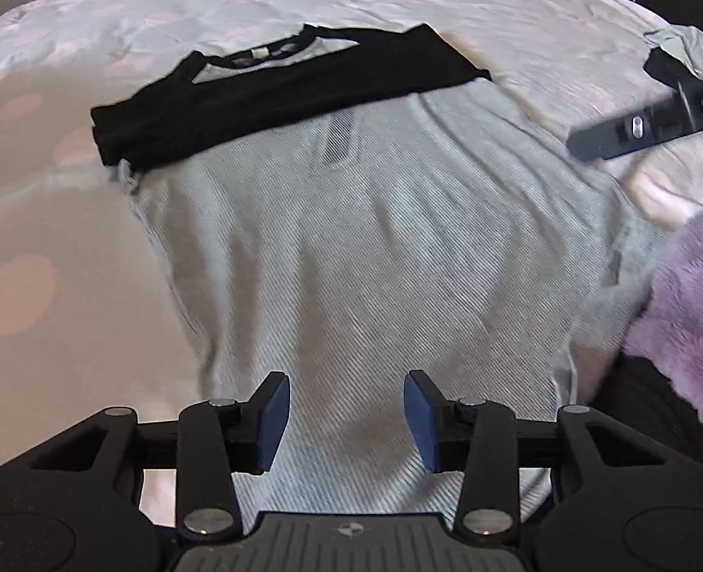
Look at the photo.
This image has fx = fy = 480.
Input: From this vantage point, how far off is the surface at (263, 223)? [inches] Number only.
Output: 12.8
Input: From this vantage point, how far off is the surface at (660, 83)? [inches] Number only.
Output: 20.8
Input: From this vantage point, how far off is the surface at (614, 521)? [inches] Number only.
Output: 2.2
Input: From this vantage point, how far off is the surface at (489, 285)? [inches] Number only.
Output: 11.6
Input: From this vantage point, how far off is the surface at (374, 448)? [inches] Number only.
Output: 8.1
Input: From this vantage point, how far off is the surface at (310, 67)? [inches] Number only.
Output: 18.3
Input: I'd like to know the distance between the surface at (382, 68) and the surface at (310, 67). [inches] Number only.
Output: 3.0
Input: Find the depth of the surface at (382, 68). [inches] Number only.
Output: 18.4
